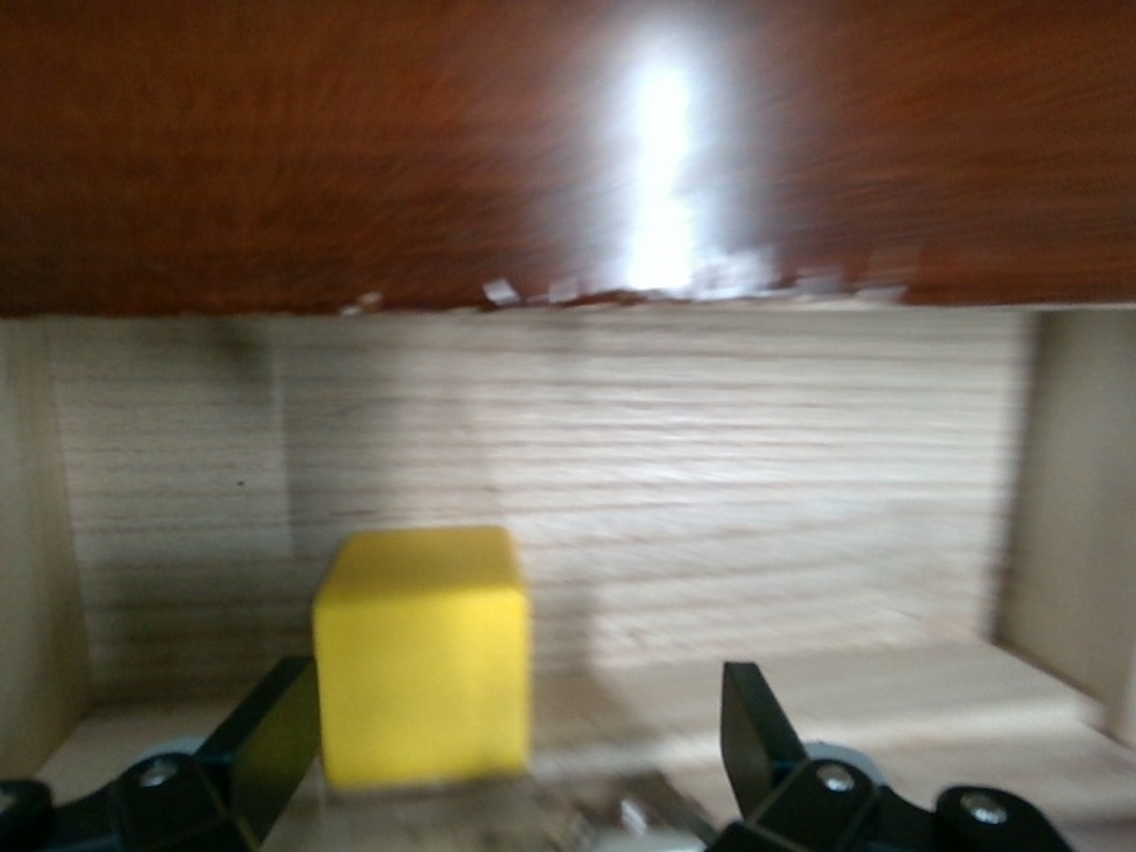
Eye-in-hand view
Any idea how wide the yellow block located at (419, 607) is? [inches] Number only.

1.8

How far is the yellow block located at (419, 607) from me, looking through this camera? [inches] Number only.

6.0

